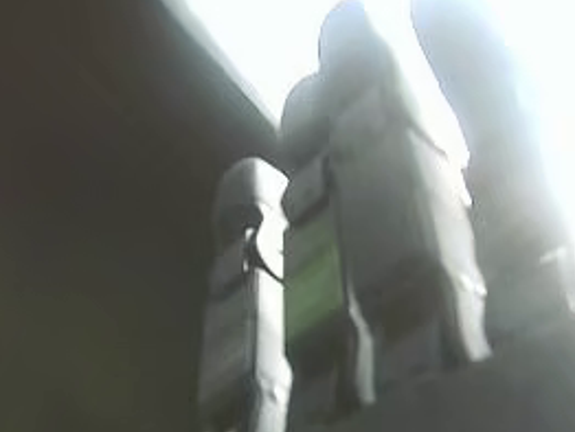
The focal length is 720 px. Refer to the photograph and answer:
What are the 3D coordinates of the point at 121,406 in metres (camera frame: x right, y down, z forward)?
(-0.205, 0.235, 0.873)

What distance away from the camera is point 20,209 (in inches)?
34.33

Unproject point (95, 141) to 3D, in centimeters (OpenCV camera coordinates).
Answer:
(-22.4, -8.5, 87.4)

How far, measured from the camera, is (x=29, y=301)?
87.1cm

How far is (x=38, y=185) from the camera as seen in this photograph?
0.87 metres

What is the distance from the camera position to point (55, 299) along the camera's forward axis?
872 mm

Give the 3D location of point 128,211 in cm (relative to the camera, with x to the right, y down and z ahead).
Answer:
(-18.9, -0.4, 87.5)

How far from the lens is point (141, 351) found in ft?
2.87

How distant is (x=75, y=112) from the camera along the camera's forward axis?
0.87 m

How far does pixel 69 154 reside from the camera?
34.40 inches

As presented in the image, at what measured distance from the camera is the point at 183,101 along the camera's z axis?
871mm

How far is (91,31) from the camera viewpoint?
0.87m
